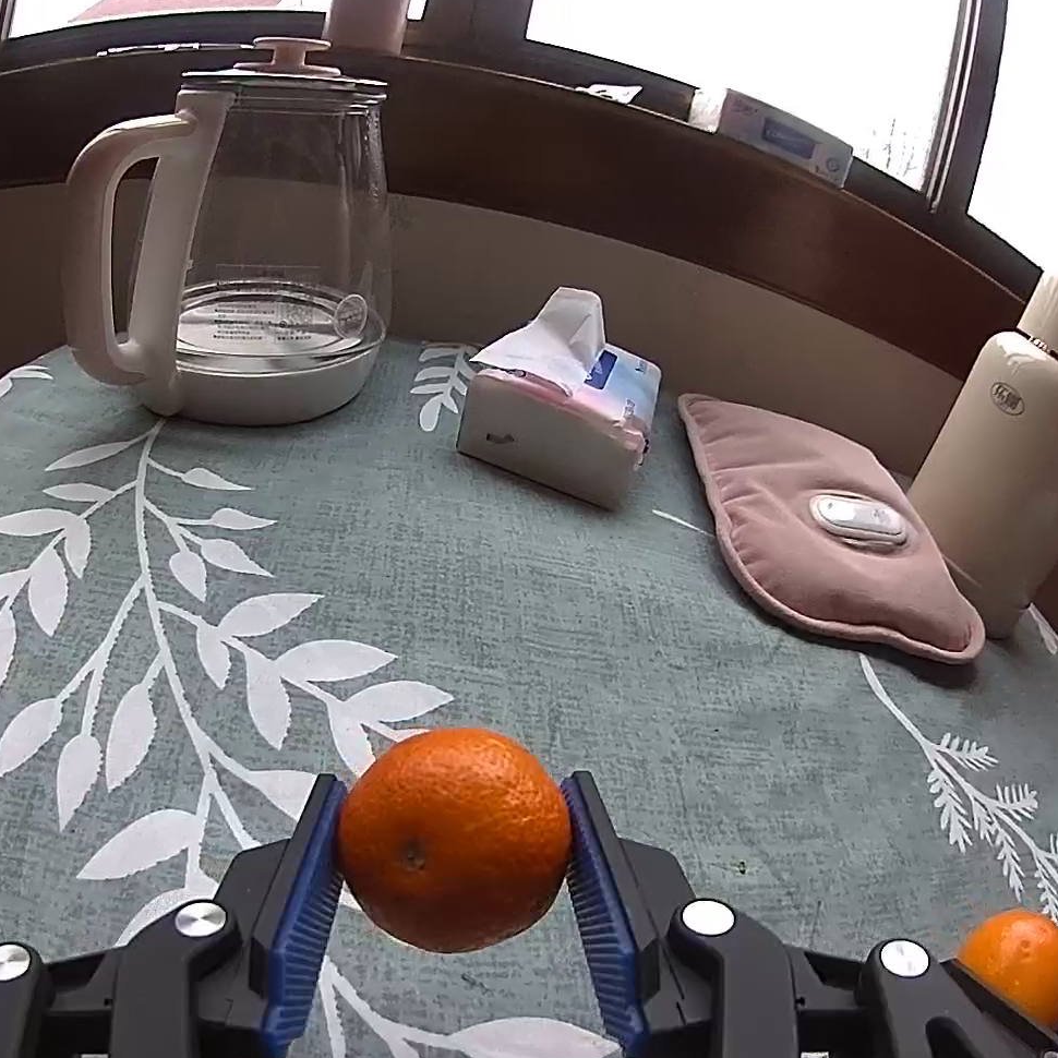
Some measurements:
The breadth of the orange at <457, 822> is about four centimetres.
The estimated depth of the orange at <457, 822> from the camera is ten centimetres.
